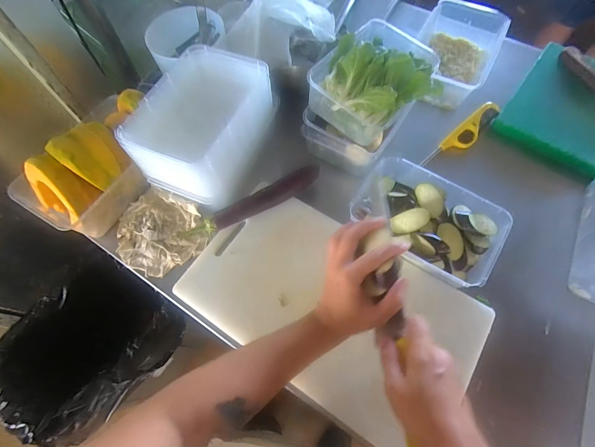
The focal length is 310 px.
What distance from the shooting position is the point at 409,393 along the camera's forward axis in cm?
29.2

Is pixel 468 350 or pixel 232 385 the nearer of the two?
pixel 232 385

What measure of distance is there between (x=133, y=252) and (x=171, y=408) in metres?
0.319

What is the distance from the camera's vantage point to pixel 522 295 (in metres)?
0.494

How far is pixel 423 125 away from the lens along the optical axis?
0.719 metres

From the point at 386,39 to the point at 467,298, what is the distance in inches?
18.78

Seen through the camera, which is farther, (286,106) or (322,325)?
(286,106)

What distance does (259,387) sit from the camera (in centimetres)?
32.6

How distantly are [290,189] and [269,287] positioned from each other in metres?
0.177

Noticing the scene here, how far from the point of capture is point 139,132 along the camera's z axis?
0.477 metres

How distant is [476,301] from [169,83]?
23.17 inches

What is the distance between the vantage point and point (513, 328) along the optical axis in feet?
1.554

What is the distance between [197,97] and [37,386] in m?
0.837

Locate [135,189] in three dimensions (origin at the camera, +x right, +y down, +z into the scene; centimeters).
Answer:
(-29.9, -6.4, 57.6)

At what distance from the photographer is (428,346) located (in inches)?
12.23

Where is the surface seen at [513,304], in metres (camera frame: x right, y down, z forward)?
(0.339, 0.127, 0.488)

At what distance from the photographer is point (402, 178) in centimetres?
55.3

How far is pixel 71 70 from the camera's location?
0.581 m

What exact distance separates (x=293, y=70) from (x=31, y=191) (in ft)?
1.685

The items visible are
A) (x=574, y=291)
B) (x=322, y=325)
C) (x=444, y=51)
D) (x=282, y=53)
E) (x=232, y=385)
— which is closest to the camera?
(x=232, y=385)

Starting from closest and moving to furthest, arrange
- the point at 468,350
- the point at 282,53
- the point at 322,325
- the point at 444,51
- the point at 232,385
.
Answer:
1. the point at 232,385
2. the point at 322,325
3. the point at 468,350
4. the point at 282,53
5. the point at 444,51

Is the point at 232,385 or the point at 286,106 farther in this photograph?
the point at 286,106

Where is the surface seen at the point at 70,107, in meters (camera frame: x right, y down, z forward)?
(-0.422, -0.214, 0.578)
